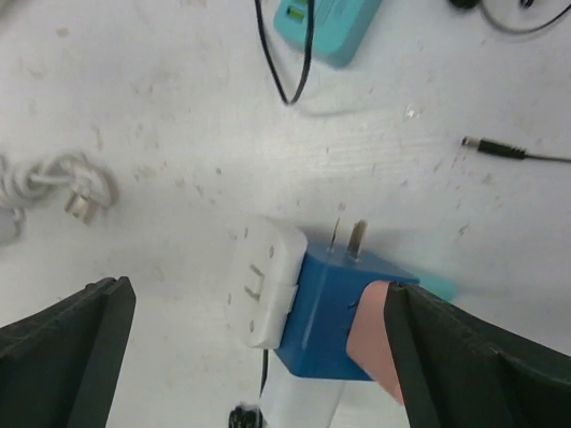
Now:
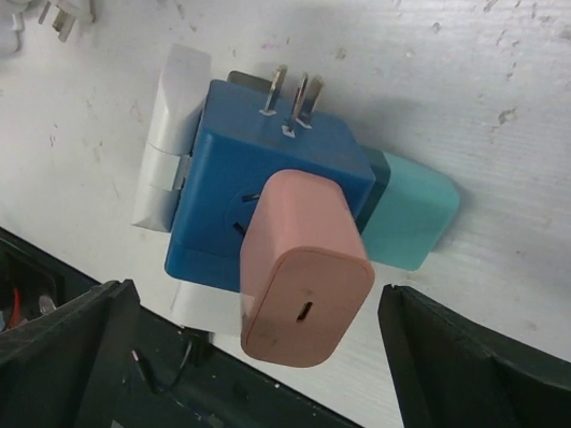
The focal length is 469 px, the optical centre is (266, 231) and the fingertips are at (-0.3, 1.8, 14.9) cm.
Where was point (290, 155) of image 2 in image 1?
[373, 271]
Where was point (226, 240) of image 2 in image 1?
[335, 341]
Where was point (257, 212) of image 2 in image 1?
[358, 314]
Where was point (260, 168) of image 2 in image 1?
[356, 283]
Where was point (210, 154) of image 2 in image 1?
[326, 278]
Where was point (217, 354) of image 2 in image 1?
out of view
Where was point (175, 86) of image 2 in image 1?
[285, 238]
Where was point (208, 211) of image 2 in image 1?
[323, 320]
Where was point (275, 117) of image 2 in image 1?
[337, 252]
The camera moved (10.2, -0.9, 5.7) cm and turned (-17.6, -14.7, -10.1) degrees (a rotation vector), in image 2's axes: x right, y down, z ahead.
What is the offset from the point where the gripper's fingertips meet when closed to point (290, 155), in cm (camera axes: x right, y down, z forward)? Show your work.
Same point in image 1: (373, 271)
Lens distortion: small
Without the rotation = (373, 271) rotated by (17.6, 14.7, 10.1) degrees = (517, 154)
Shift in x = 517 - 290 = 227 px
Pixels from centre = 517 - 266 = 251 px
Depth = (focal length · move right - pixels from centre · move ahead) / shift = (469 · 10.2 - 251 · 5.7) / 227 = (4783.8 - 1430.7) / 227 = 3353.1 / 227 = 14.8 cm
Right of the camera = (x - centre x) · depth / focal length = (290 - 266) · 14.8 / 469 = 0.8 cm
Down from the camera = (y - centre y) · depth / focal length = (155 - 231) · 14.8 / 469 = -2.4 cm
Offset = (right, down, depth) - fingertips = (0.8, -2.4, 14.8) - (-0.3, 1.8, 14.9) = (1.1, -4.2, -0.1) cm
If I closed now, would that point be between the fingertips? no
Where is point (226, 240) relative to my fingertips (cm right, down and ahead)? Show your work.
Same point in image 1: (335, 341)
Lens distortion: small
Without the rotation = (335, 341) rotated by (17.6, 14.7, 10.1) degrees = (453, 219)
Shift in x = 453 - 226 = 227 px
Pixels from centre = 453 - 266 = 187 px
Depth = (focal length · move right - pixels from centre · move ahead) / shift = (469 · 10.2 - 187 · 5.7) / 227 = (4783.8 - 1065.9) / 227 = 3717.9 / 227 = 16.4 cm
Right of the camera = (x - centre x) · depth / focal length = (226 - 266) · 16.4 / 469 = -1.4 cm
Down from the camera = (y - centre y) · depth / focal length = (240 - 231) · 16.4 / 469 = 0.3 cm
Offset = (right, down, depth) - fingertips = (-1.4, 0.3, 16.4) - (-0.3, 1.8, 14.9) = (-1.1, -1.5, 1.5) cm
If I closed now, would that point be between the fingertips? no
